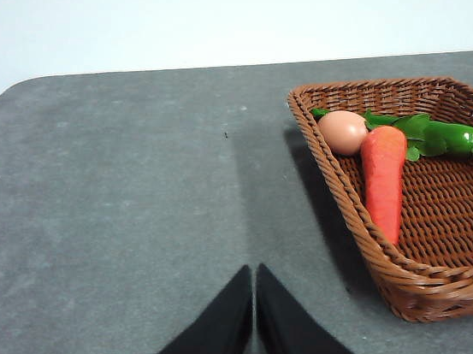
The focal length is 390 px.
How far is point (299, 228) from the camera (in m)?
0.326
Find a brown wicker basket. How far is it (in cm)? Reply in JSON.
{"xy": [439, 258], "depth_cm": 27.6}
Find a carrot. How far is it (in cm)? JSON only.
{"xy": [383, 146], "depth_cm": 33.4}
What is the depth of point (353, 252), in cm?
30.0
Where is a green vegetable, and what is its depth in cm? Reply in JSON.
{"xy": [431, 138], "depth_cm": 37.5}
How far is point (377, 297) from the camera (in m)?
0.264
